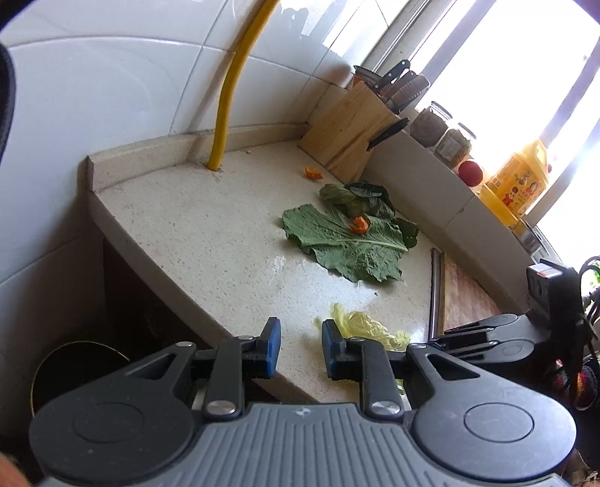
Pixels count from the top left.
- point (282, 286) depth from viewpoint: 29.9 centimetres
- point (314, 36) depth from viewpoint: 39.2 centimetres
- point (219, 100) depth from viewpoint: 32.9 centimetres
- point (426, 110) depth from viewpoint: 58.3 centimetres
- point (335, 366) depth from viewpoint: 9.6 centimetres
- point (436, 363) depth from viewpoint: 8.0 centimetres
